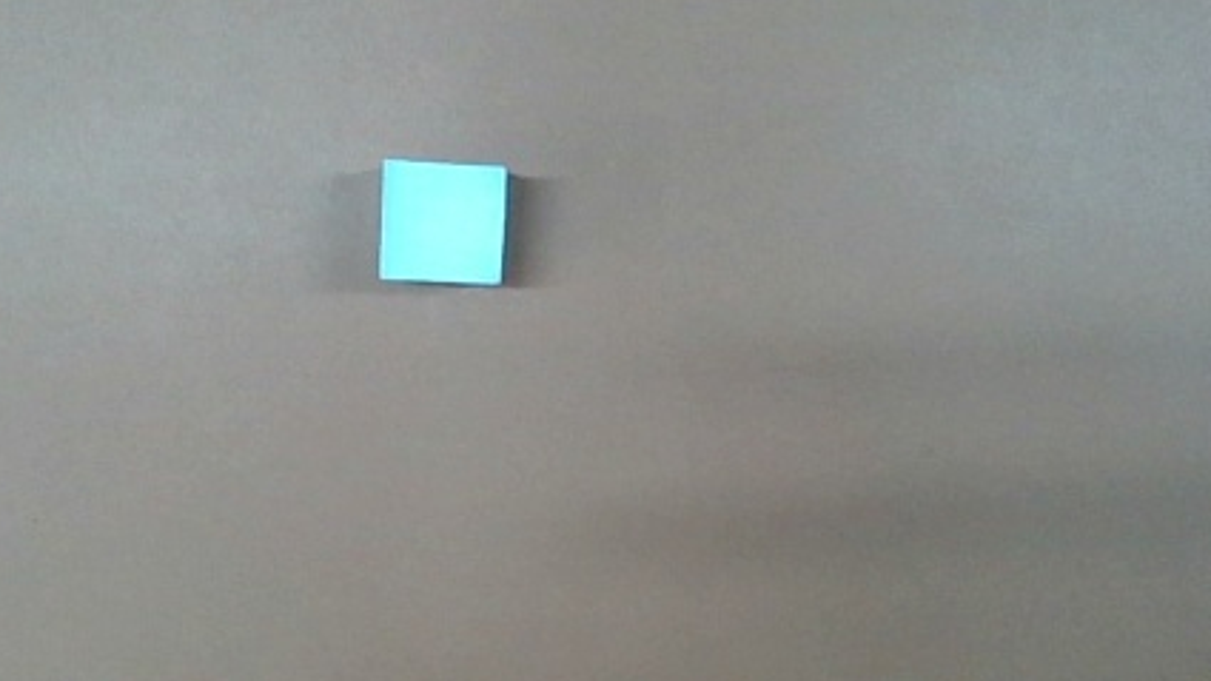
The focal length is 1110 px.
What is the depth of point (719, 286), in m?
0.62
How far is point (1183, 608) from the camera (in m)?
0.64
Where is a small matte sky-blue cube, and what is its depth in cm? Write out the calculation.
Location: (440, 206)
Opposite edges: (384, 220), (506, 225)
Apparent size = √((506 − 384)² + (225 − 220)²) = 122 px
Actual size ≈ 6.2 cm
Depth = focal length × actual size / apparent size = 1110 × 6.2 / 122 = 56.4 cm
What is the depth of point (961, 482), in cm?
63.3
